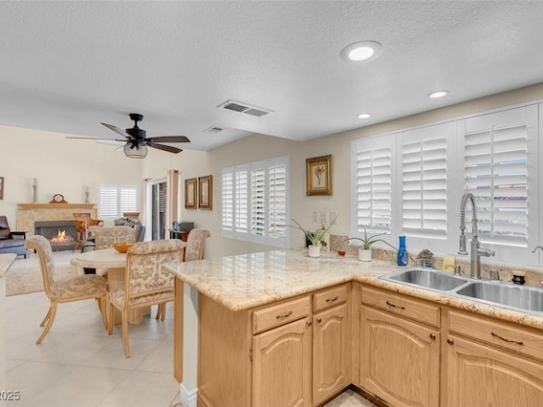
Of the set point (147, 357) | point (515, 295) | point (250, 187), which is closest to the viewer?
point (515, 295)

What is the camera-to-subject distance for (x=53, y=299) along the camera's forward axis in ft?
9.20

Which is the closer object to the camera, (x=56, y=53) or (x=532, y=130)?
(x=56, y=53)

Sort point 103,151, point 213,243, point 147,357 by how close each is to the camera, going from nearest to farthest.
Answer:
point 147,357 < point 213,243 < point 103,151

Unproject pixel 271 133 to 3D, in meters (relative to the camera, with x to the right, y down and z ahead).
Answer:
(0.00, -0.77, 3.09)

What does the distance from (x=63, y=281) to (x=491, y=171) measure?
13.1 feet

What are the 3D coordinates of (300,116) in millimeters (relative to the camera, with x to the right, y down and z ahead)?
(255, -767, 2482)

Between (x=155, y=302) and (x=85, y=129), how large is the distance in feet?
7.22

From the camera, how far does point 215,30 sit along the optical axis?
4.23 ft

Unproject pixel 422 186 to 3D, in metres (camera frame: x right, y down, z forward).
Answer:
(1.25, -0.14, 2.36)

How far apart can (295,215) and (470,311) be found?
87.1 inches

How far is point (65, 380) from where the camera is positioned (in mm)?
2193

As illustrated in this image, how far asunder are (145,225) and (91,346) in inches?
259

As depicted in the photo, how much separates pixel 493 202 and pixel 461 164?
0.34 meters

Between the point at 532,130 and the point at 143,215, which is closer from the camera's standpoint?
the point at 532,130

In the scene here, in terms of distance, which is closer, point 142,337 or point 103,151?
point 142,337

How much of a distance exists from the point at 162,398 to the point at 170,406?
0.11 m

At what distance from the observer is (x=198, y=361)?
1.96 m

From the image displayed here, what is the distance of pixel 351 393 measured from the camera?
211 centimetres

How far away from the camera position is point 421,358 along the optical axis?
1.70 m

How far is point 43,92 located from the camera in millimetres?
2107

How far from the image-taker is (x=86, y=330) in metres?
3.05

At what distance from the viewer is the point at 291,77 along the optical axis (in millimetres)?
1760
